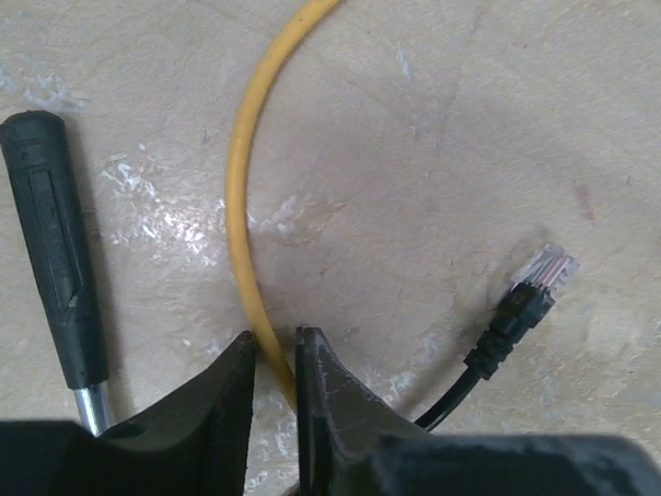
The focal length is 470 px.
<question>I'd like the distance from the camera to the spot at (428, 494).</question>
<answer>3.2 cm.</answer>
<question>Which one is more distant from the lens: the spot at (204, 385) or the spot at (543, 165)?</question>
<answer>The spot at (543, 165).</answer>
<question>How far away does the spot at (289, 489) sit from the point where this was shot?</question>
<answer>15.5 cm.</answer>
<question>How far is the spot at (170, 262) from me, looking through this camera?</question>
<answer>14.6 cm.</answer>
